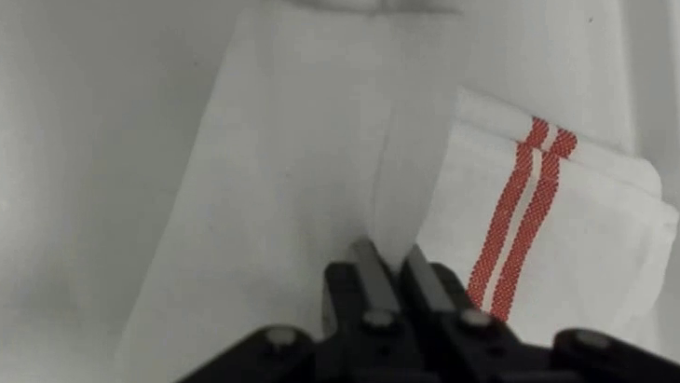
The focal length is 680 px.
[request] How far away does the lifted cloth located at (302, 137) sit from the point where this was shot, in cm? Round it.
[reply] 19 centimetres
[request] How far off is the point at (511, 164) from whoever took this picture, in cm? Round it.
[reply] 31 centimetres
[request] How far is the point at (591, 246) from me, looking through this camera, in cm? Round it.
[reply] 33 centimetres
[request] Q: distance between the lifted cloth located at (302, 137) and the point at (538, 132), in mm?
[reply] 163 millimetres
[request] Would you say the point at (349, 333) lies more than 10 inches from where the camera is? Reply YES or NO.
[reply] NO
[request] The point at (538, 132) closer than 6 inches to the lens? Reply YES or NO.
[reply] NO
